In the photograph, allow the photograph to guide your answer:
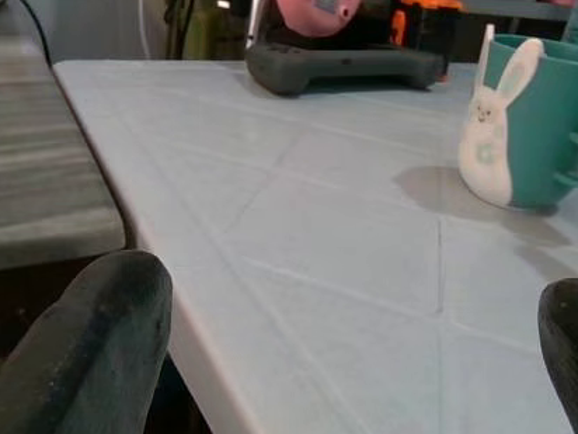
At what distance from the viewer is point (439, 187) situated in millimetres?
375

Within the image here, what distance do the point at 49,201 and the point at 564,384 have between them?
0.895ft

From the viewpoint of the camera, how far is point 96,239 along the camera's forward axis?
0.285 m

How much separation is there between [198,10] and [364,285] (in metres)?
0.644

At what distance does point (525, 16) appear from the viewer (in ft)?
2.587

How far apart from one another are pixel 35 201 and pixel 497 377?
0.238 metres

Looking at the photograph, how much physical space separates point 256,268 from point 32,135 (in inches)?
7.81

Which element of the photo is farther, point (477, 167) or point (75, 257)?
point (477, 167)

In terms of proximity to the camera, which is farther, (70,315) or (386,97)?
(386,97)

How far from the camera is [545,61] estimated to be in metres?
0.308

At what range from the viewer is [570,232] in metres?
0.335

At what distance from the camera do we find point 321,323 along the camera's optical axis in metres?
0.231

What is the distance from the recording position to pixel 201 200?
0.321 m

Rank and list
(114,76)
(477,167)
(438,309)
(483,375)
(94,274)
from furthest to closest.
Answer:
1. (114,76)
2. (477,167)
3. (438,309)
4. (483,375)
5. (94,274)

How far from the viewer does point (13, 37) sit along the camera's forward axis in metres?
0.588

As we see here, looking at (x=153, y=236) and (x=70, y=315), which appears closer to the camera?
(x=70, y=315)

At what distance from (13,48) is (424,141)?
39.1cm

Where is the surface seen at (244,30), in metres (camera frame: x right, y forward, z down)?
(-0.048, 0.647, -0.207)

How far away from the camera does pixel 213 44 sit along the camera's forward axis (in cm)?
81.7

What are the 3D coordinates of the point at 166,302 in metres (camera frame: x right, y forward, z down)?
(-0.021, 0.100, 0.015)

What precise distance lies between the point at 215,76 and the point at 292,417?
0.434m

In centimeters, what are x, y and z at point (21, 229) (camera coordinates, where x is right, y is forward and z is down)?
(-12.6, 27.3, 0.6)

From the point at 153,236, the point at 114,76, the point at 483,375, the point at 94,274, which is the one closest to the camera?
the point at 94,274
